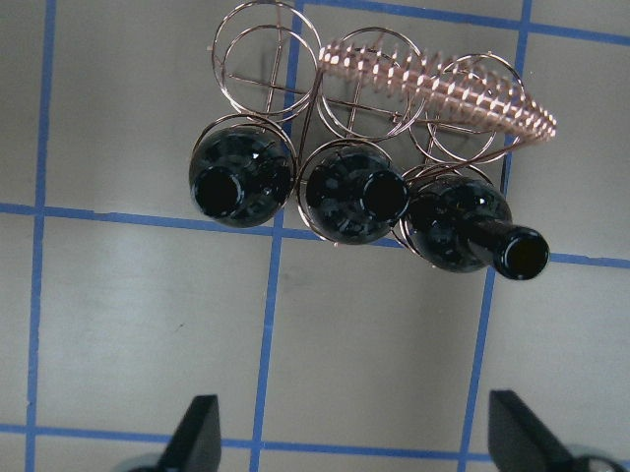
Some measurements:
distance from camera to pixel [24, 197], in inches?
roughly 18.1 inches
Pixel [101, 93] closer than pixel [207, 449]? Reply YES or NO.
NO
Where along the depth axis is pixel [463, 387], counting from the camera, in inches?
roughly 20.3 inches
